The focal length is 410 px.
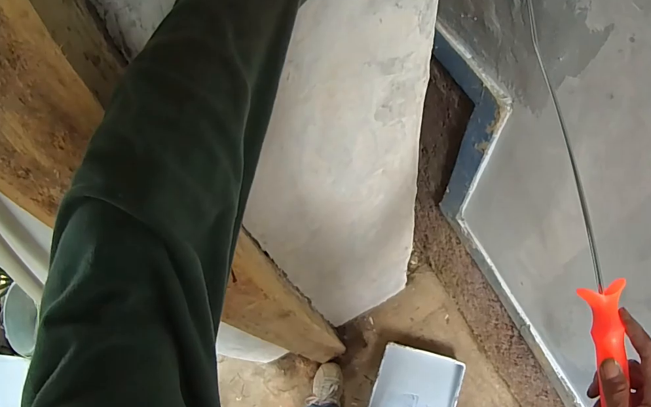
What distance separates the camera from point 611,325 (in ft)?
0.864

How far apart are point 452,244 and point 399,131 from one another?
60.7 centimetres

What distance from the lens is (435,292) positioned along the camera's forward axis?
1.336 meters

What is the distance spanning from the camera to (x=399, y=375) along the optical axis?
1205 mm

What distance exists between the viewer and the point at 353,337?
4.340 ft

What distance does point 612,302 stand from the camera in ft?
0.881

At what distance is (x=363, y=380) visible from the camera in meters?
1.243

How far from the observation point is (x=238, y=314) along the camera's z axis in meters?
0.548

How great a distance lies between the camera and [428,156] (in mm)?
964

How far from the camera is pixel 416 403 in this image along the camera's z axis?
1168mm

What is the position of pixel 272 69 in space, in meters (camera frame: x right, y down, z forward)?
(-0.035, -0.081, 0.237)

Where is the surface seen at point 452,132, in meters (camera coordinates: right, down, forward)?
(0.251, -0.145, 0.776)

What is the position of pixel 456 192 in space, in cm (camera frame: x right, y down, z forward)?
(28.9, -2.6, 86.8)

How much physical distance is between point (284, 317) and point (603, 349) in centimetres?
50.4
